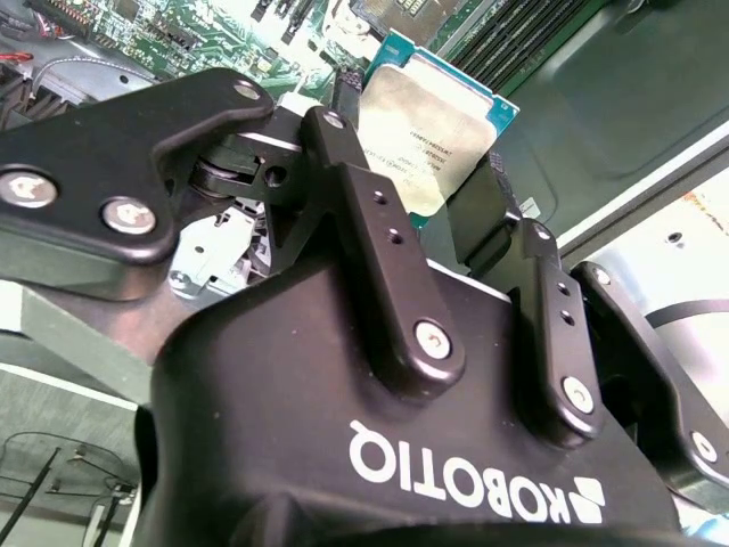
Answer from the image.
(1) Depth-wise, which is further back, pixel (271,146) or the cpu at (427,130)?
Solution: The cpu at (427,130), I'd say.
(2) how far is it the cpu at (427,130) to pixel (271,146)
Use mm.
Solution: Close to 54mm.
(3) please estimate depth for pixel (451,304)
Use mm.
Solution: 81mm or so.
